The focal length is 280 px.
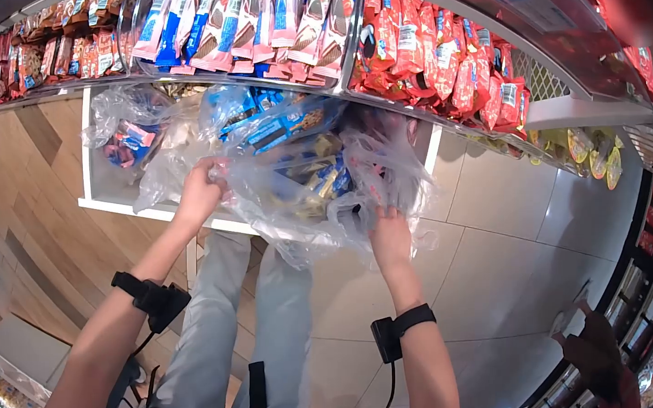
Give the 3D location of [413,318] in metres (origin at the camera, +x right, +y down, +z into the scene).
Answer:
(0.125, 0.154, 0.356)

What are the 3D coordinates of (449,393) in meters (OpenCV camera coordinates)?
(0.157, 0.213, 0.253)

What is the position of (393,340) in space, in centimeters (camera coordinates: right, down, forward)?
(10.3, 19.0, 36.2)

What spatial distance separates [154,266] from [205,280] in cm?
33.6

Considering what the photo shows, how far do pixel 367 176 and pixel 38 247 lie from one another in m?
1.59

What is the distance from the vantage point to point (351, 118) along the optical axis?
615 millimetres

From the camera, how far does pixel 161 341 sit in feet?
3.84

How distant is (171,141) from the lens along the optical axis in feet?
1.84

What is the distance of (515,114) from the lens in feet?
0.93

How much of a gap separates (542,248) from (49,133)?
2.46 meters

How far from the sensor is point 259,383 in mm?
420

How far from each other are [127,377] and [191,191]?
4.618ft

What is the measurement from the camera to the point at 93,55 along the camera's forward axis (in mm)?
258

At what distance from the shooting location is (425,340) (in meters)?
0.32

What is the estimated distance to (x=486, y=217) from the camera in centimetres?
107.8

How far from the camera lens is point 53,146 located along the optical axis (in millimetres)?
734

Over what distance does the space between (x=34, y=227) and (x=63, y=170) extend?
452 millimetres
